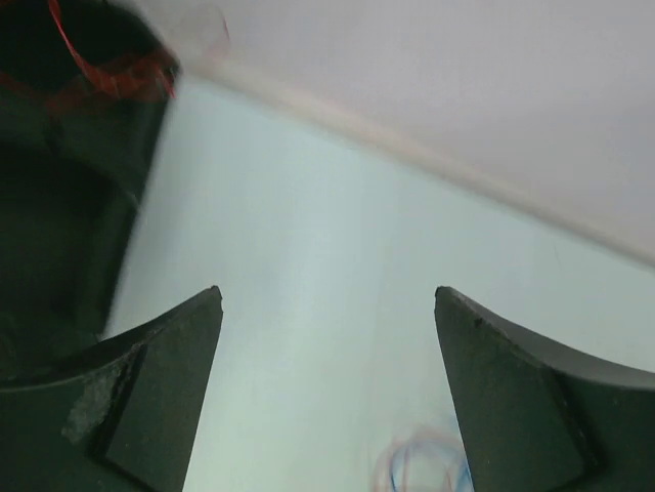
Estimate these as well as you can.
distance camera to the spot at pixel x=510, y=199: 501 mm
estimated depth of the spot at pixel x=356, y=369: 375 mm
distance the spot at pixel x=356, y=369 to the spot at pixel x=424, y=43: 290 mm
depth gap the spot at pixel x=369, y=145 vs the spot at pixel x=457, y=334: 332 mm
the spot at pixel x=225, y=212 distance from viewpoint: 370 mm
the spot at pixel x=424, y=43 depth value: 324 mm
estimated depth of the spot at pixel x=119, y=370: 79 mm
